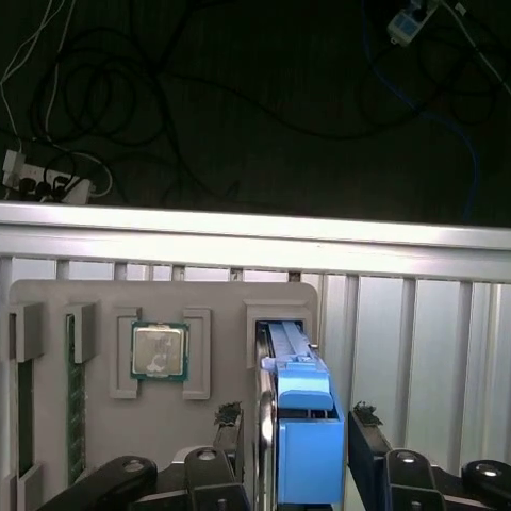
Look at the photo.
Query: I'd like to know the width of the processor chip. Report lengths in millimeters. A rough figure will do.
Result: 36 mm
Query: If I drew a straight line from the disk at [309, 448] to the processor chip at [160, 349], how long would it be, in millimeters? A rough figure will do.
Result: 158 mm
